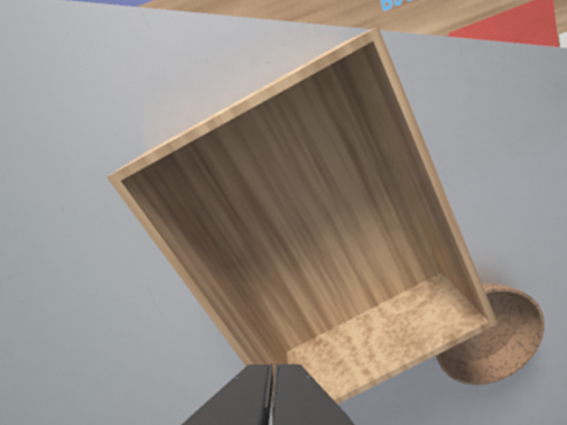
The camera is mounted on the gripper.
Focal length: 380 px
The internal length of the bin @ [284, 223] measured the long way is 137 mm.
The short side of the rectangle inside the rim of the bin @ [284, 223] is 105 mm.
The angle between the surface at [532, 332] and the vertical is 15 degrees.
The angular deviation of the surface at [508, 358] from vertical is 20 degrees.
